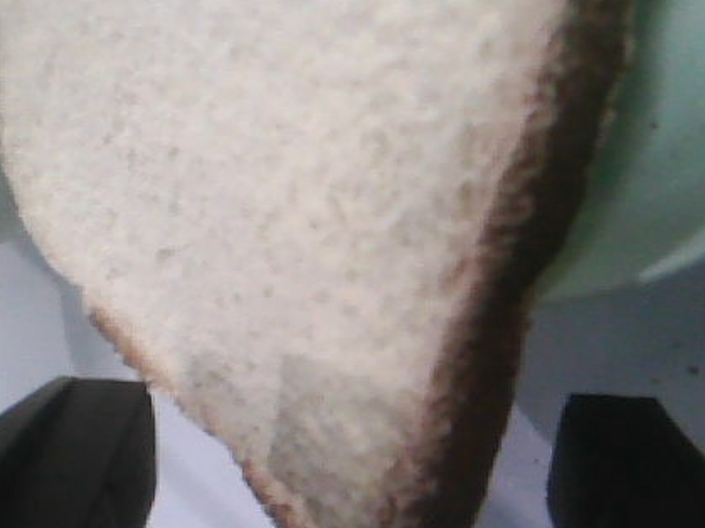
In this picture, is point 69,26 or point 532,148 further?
point 69,26

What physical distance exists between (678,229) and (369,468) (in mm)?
51

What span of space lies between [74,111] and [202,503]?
14.5 cm

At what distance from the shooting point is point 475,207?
9.3 centimetres

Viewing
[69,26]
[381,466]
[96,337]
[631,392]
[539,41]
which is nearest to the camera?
[539,41]

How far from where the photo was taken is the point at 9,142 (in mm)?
178

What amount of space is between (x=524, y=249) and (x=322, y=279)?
0.100 ft

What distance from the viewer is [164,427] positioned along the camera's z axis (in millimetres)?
263

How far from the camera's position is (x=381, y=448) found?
10.7 cm

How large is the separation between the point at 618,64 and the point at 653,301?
4.6 centimetres

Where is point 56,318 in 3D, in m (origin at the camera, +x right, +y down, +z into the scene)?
(-0.110, 0.020, 0.308)

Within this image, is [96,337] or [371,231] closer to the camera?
[371,231]

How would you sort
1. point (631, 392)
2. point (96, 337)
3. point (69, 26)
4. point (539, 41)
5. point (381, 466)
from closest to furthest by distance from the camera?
point (539, 41) < point (381, 466) < point (631, 392) < point (69, 26) < point (96, 337)

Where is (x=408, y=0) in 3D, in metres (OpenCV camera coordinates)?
(0.006, -0.030, 0.095)

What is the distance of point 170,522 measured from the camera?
10.95 inches

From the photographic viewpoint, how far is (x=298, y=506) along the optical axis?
12.3 cm

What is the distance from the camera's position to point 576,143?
0.089m

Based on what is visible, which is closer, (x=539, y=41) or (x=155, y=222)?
(x=539, y=41)

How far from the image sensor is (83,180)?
0.158m

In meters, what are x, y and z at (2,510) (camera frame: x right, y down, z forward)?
(-0.035, 0.025, 0.085)

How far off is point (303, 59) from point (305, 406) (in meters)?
0.048

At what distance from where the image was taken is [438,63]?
0.094 m

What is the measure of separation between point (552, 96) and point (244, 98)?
0.050 m
